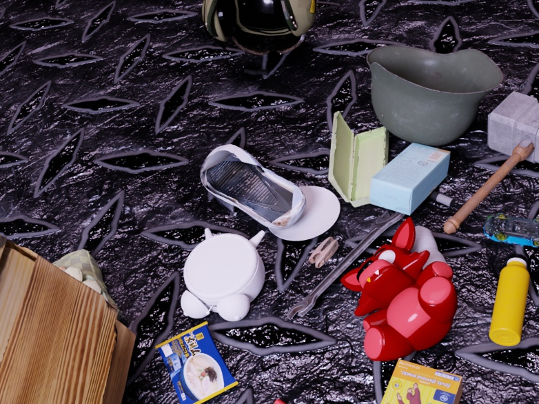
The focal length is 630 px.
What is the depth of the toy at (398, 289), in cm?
92.3
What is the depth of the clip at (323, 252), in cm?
105.5
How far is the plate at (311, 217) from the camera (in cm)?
113.4
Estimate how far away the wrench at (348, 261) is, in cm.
102.4
